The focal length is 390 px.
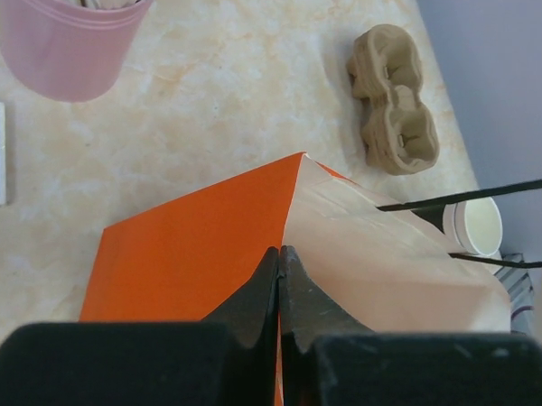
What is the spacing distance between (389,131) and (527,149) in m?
0.38

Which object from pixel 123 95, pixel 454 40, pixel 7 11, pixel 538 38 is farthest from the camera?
pixel 454 40

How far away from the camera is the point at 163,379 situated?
3.0 centimetres

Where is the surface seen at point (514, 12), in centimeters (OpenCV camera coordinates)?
(42.7, -33.5, 66.9)

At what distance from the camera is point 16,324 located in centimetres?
33.8

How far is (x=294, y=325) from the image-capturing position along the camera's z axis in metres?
0.08

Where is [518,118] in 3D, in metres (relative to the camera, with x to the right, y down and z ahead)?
(0.463, -0.158, 0.715)

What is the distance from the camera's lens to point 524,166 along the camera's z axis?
2.403ft

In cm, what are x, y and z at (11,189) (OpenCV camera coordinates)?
(-23.2, -1.2, 35.1)

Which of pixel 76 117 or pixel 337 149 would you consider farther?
pixel 337 149

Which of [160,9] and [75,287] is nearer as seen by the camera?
[75,287]

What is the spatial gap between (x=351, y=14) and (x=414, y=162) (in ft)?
0.90

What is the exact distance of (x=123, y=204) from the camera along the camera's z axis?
40.0 cm

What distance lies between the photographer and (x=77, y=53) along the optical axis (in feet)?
1.01

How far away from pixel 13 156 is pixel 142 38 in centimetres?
18.8

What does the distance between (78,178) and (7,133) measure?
0.07 m

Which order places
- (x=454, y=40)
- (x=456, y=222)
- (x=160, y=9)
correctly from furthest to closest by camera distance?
(x=454, y=40) > (x=456, y=222) > (x=160, y=9)

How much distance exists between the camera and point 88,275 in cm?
37.3

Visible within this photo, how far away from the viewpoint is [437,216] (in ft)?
1.76

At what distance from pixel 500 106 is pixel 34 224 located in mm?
783

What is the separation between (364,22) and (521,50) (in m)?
0.29

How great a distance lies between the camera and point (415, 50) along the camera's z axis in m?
0.58
